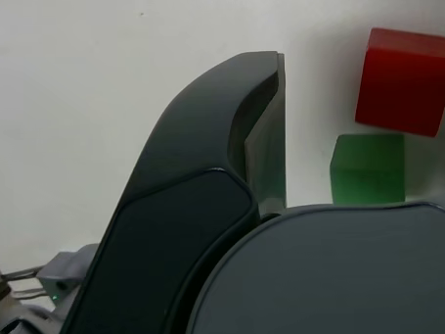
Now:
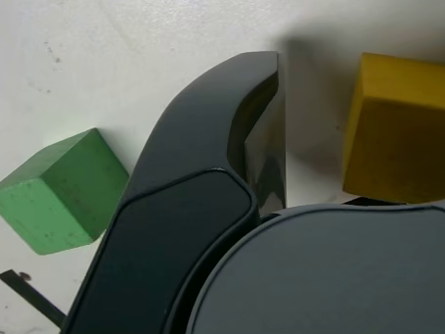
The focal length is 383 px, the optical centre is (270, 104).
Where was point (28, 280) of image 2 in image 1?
hidden
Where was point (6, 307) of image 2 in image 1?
hidden
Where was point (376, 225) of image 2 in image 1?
on the gripper
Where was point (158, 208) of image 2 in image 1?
on the gripper
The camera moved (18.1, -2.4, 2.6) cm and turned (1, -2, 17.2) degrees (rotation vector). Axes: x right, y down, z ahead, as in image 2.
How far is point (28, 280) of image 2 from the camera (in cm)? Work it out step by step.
Same point in image 1: hidden, so can't triangulate
Depth by eye ≈ 26.8 cm
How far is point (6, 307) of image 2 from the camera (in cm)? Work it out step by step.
Same point in image 1: hidden, so can't triangulate
Depth by eye ≈ 29.0 cm
